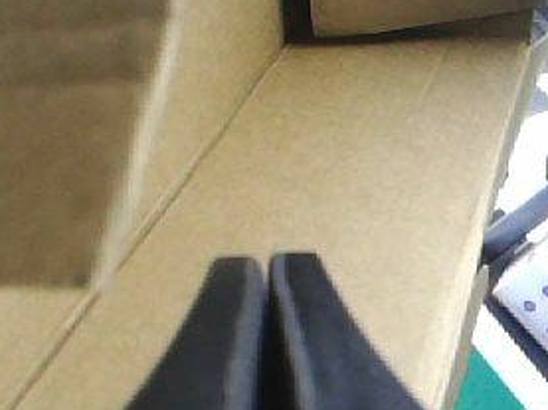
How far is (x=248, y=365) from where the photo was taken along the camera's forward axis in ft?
0.305

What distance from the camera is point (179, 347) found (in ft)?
0.313

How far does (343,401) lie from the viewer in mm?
86

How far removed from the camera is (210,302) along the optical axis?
104 mm

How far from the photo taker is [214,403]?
86mm

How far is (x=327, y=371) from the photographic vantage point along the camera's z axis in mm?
91

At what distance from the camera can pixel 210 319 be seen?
0.329 ft
